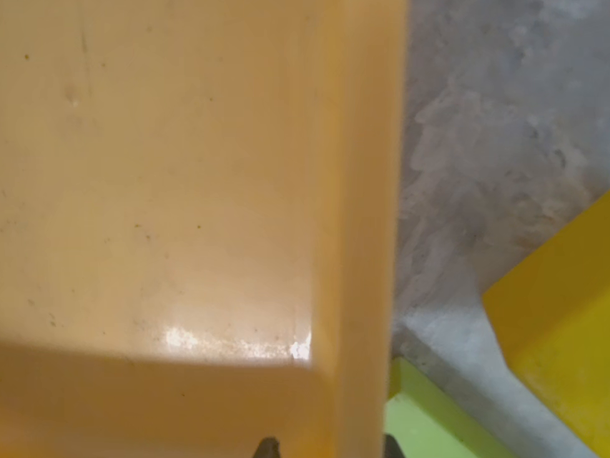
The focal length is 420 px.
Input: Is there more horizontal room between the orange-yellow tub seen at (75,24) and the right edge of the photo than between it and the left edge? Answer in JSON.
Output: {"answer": "yes"}
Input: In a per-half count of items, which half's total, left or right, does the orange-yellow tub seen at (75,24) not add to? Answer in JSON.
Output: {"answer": "right"}
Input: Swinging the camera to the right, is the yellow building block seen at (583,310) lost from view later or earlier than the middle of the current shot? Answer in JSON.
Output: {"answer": "later"}
